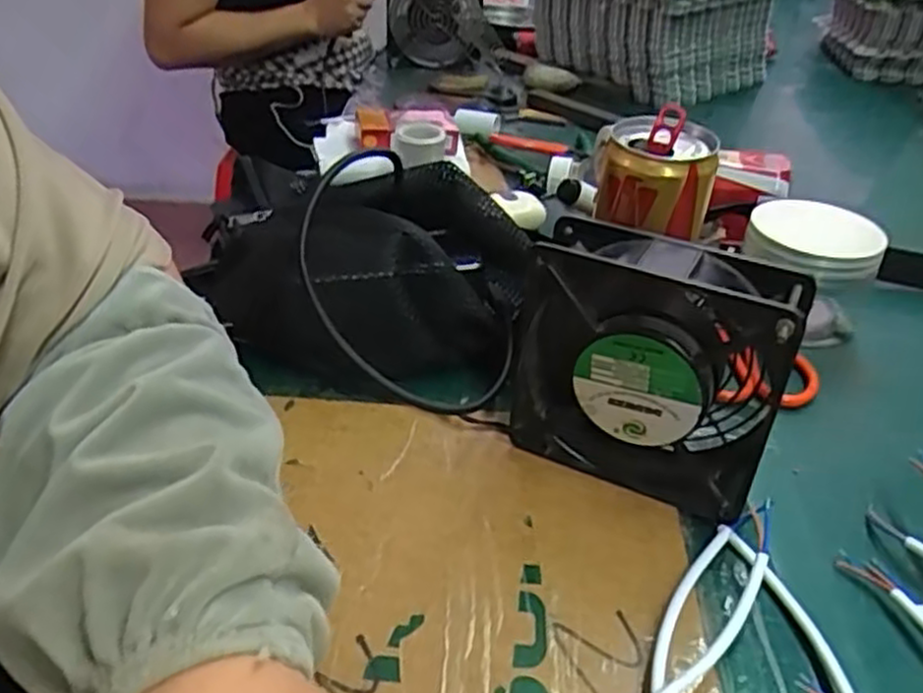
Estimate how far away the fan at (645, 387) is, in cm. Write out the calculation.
Edges: (516, 329), (780, 407)
True span ≈ 13.3 cm
Span in pixels = √((780 - 516)² + (407 - 329)²) = 275 px
Focal length ≈ 760 px
Distance from the camera = focal length · true span / span in pixels = 760 · 13.3 / 275 = 36.8 cm
